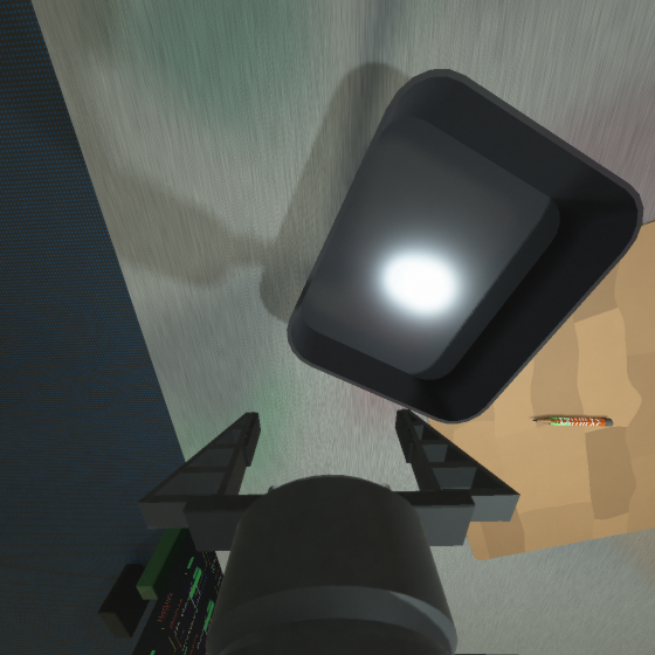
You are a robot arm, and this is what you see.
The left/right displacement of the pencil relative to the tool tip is 32.5 centimeters to the right.
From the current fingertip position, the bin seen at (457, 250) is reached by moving 13.7 centimeters to the right, 6.3 centimeters up and 17.7 centimeters forward.
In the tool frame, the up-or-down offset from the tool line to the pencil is 15.0 centimeters down.
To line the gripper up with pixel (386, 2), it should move 4.9 centimeters to the right and 25.3 centimeters up.
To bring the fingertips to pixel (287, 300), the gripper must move 4.5 centimeters to the left, 0.6 centimeters up and 18.9 centimeters forward.
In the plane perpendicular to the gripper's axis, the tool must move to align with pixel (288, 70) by 3.2 centimeters to the left and 21.2 centimeters up.
